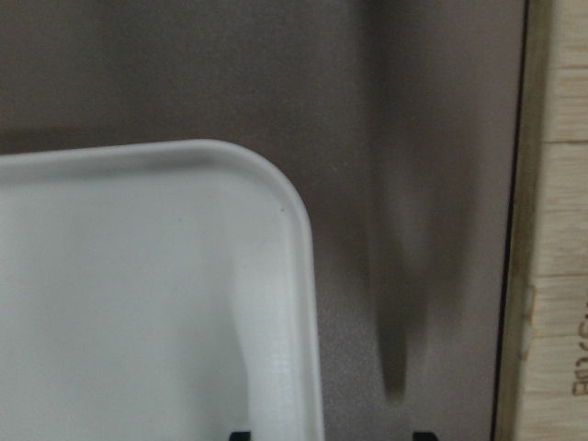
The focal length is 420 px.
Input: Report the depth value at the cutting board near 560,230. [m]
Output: Depth: 0.141m.
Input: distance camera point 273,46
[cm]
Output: About 14.1cm from the camera.
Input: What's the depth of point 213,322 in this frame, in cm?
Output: Depth: 15.9cm.
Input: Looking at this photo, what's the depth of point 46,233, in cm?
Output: 14.9cm, roughly.
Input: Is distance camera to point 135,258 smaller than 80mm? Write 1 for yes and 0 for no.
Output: 0
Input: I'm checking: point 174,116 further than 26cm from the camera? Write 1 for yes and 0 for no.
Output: 0
